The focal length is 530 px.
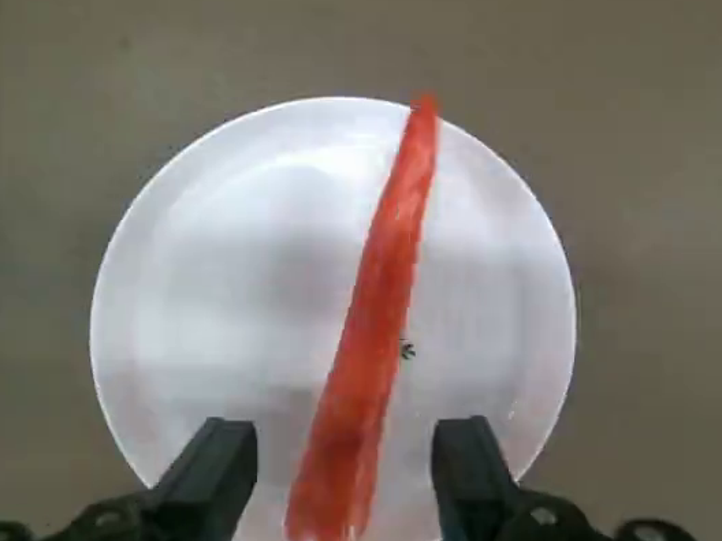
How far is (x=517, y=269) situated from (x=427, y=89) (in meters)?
0.081

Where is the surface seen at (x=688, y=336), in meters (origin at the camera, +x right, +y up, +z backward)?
(0.147, -0.030, -0.230)

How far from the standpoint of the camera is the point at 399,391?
22.1 cm

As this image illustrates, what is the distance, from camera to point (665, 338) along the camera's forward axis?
23.0cm

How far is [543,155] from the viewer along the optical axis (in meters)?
0.216

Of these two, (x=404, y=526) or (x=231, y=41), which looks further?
(x=404, y=526)

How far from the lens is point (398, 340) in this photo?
0.691ft

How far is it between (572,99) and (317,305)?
134 mm

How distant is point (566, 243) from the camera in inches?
8.71

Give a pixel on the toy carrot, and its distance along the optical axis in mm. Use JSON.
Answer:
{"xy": [379, 334], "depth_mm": 204}

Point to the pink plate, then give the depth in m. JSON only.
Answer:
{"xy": [212, 293], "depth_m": 0.207}

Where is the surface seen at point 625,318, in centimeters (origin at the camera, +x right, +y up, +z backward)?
(11.6, -2.1, -22.7)

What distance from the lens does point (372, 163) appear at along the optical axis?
20.3cm

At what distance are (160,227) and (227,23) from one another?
8.1 centimetres

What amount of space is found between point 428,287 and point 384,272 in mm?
24

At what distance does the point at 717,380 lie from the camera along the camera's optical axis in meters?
0.234

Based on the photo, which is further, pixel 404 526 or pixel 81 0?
pixel 404 526

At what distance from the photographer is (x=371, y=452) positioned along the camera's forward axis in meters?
0.205
